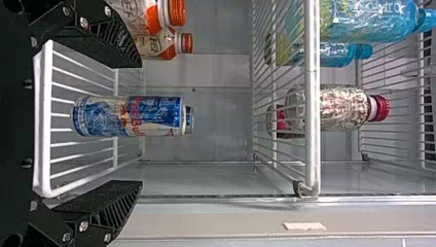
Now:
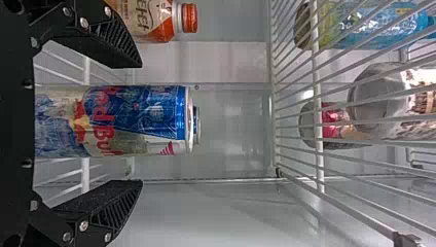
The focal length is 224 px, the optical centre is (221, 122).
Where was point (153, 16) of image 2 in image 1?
[161, 44]
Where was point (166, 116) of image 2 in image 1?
[169, 114]
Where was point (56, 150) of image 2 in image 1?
[110, 132]
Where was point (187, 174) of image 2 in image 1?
[186, 157]
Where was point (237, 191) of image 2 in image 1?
[221, 168]
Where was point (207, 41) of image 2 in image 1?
[202, 54]
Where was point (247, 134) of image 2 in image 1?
[233, 127]
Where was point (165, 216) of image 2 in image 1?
[168, 179]
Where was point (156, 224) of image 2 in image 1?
[163, 182]
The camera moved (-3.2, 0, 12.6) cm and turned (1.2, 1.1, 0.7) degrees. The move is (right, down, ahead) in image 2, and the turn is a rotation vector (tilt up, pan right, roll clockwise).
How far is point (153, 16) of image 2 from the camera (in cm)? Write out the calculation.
In image 1: (161, 44)
Lens distortion: small
Without the rotation = (161, 44) rotated by (-1.2, -1.1, -0.7) degrees = (156, 50)
Disparity in y = 50 - 16 = 34 px
Pixels from centre = 50 - 122 = -72 px
Depth = (focal length * move down - pixels from centre * move ahead) / disparity = (224 * 0 - (-72) * 12.6) / 34 = (0 - (-907.2)) / 34 = 907.2 / 34 = 26.7 cm
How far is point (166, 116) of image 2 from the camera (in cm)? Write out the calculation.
In image 1: (169, 114)
Lens distortion: small
Without the rotation = (169, 114) rotated by (-1.2, -1.1, -0.7) degrees = (164, 119)
Disparity in y = 119 - 116 = 3 px, too small to triangulate
Estimated depth ~ 14.9 cm
